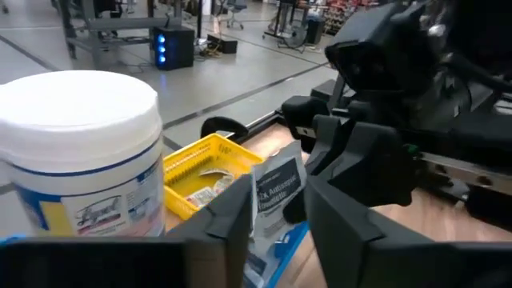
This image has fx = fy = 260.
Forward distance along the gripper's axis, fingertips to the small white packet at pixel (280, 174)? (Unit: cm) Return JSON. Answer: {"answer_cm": 4.1}
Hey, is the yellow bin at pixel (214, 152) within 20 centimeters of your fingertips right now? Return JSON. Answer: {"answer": false}
